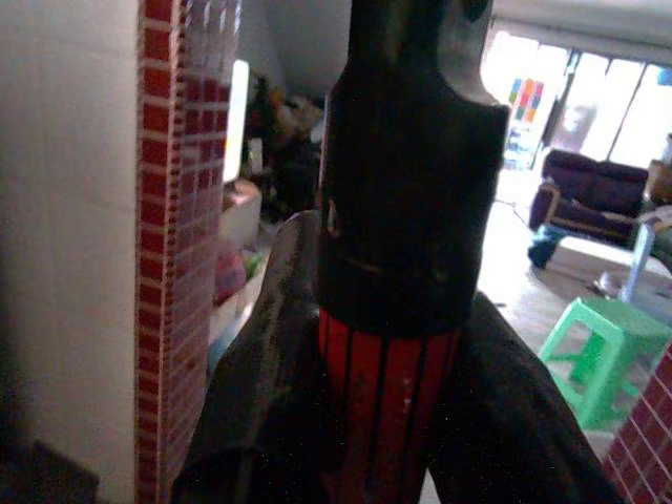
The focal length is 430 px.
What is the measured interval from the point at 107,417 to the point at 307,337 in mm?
975

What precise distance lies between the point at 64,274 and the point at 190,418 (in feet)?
1.28

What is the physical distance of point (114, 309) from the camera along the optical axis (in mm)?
757

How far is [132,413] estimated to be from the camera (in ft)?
2.72

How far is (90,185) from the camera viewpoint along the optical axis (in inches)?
27.05

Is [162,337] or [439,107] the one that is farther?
[162,337]

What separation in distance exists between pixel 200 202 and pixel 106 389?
1.410 ft

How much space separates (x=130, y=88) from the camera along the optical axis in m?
0.61

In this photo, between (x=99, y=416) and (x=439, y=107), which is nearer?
(x=439, y=107)

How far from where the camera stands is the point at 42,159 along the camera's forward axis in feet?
2.29

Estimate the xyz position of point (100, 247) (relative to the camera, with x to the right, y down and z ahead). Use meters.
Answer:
(-0.404, -0.003, 0.722)

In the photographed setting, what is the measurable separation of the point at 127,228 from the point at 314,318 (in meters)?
0.71

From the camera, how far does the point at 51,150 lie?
68.7 centimetres

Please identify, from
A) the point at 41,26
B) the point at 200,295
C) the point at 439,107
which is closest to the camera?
the point at 439,107

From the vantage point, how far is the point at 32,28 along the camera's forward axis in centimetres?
63.1

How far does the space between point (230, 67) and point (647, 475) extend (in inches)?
38.07

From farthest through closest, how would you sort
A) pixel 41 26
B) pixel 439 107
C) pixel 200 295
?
pixel 200 295 > pixel 41 26 > pixel 439 107

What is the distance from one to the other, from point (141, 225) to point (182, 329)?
20.5 cm

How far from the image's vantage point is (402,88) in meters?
0.06

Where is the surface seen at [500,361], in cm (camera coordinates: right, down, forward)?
(2.3, 1.6, 6.2)

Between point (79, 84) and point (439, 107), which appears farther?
point (79, 84)

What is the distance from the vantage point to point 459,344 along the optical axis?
0.215 feet

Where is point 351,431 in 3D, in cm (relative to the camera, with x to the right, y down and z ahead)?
(0.2, 2.7, 6.4)
